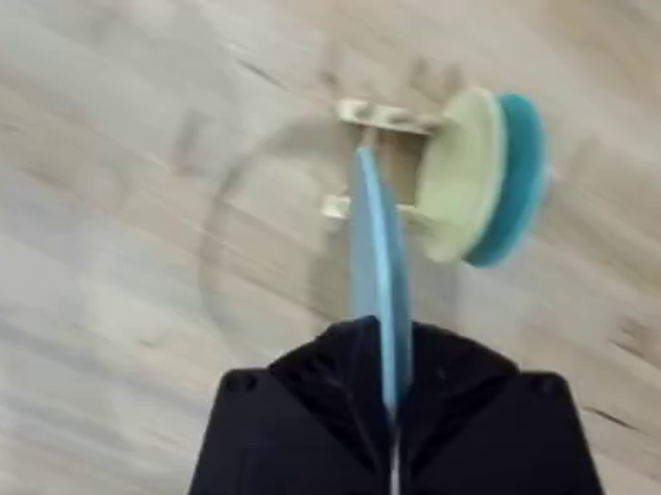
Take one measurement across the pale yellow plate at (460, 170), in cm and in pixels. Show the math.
Actual size: about 10.9 cm
Edges: (446, 261), (475, 87)
Size in the image = sqrt((475 - 446)^2 + (261 - 87)^2) = 176 px
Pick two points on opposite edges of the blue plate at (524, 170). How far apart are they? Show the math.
Actual size: about 9.9 cm
Edges: (496, 264), (529, 103)
Size in the image = sqrt((529 - 496)^2 + (264 - 103)^2) = 164 px
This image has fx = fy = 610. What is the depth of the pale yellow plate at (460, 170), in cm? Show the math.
Depth = focal length * actual size / size in the image = 610 * 10.9 / 176 = 37.8 cm
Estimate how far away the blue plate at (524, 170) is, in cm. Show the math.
Depth = focal length * actual size / size in the image = 610 * 9.9 / 164 = 36.8 cm
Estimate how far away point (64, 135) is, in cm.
41.0
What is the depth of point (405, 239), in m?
0.470
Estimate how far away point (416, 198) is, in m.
0.457
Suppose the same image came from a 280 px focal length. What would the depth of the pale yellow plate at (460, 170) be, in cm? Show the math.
Depth = focal length * actual size / size in the image = 280 * 10.9 / 176 = 17.3 cm
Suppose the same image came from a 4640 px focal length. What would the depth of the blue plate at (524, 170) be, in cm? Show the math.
Depth = focal length * actual size / size in the image = 4640 * 9.9 / 164 = 280.1 cm
